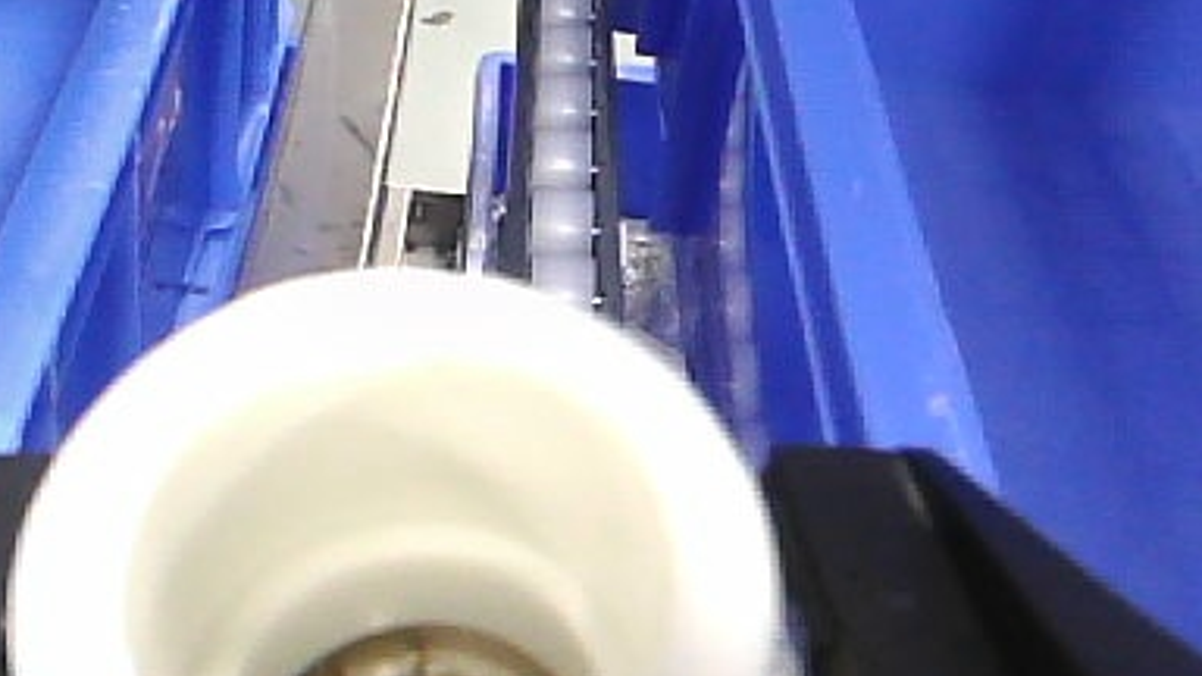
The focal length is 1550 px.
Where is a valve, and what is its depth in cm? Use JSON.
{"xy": [399, 611], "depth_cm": 10.8}
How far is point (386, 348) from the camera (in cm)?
10.2
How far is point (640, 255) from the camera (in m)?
0.535
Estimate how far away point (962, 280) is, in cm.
51.9
